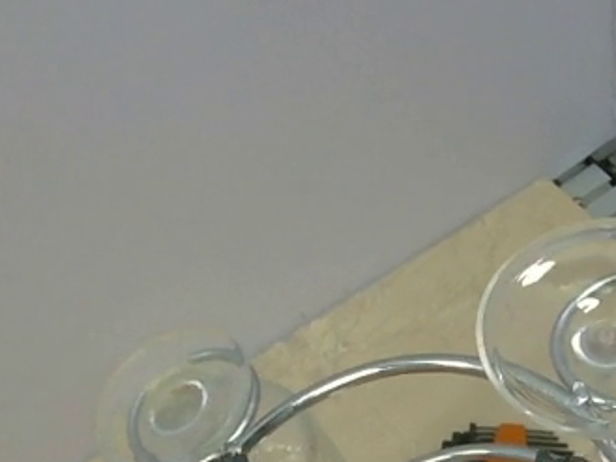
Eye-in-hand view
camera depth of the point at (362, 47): 0.470 m.
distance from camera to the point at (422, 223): 0.576 m.
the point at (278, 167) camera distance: 0.494 m.
